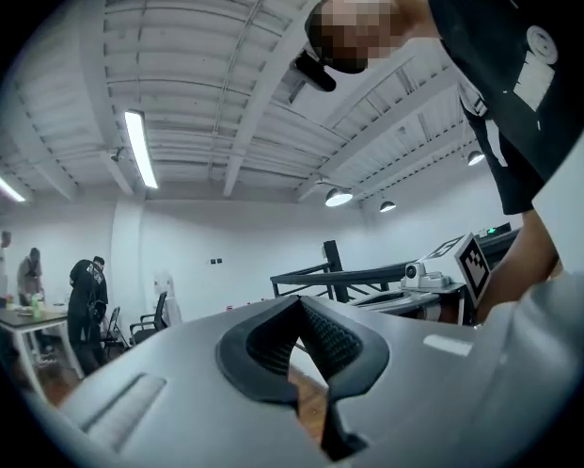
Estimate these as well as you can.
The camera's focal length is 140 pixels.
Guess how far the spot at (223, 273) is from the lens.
roughly 223 centimeters

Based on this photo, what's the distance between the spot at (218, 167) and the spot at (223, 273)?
roughly 178 centimeters

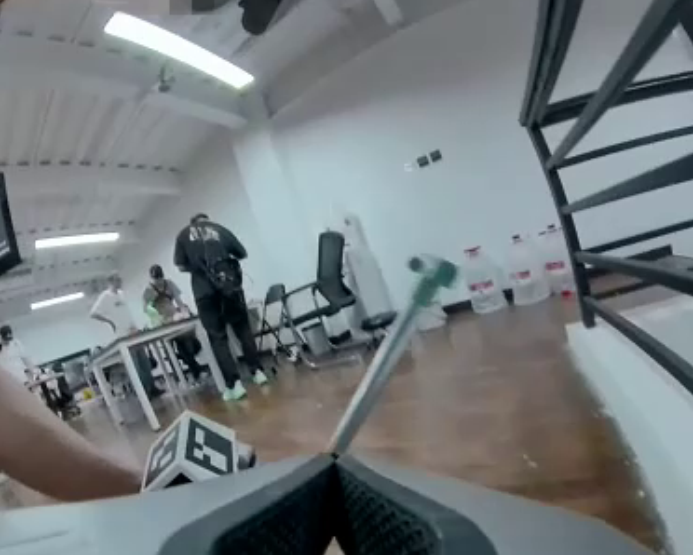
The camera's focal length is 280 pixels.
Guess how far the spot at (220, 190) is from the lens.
roughly 313 centimeters

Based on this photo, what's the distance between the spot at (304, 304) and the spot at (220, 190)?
roughly 173 centimeters

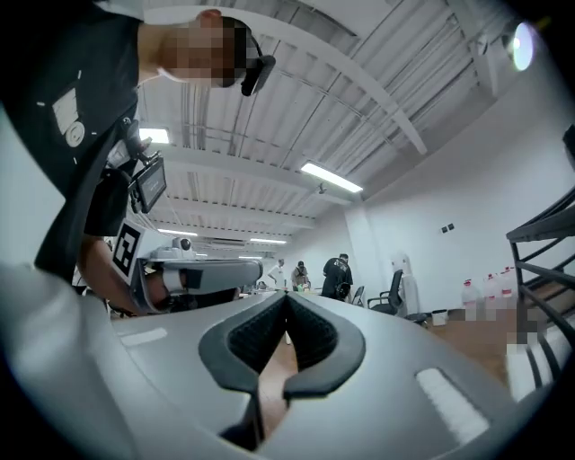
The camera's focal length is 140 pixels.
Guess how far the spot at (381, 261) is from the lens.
roughly 218 centimeters

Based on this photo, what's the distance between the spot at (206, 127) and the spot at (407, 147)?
roughly 312 centimeters

